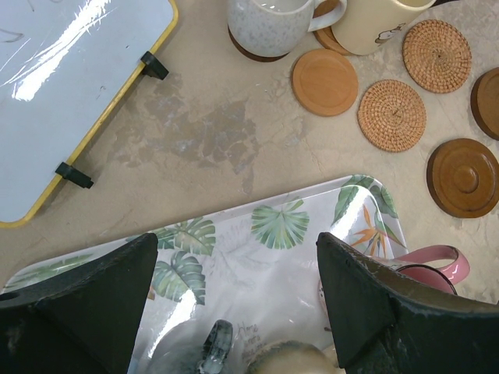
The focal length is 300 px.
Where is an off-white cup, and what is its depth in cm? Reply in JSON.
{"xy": [369, 22], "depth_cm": 35.7}
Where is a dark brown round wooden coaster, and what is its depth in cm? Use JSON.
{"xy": [463, 167], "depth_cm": 40.9}
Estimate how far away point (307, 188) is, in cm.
36.9
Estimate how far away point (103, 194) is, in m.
0.339
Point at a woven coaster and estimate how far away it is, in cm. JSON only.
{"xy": [437, 52], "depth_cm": 42.4}
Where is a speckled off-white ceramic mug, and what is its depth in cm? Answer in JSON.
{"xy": [267, 27], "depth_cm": 30.9}
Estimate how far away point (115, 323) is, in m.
0.102
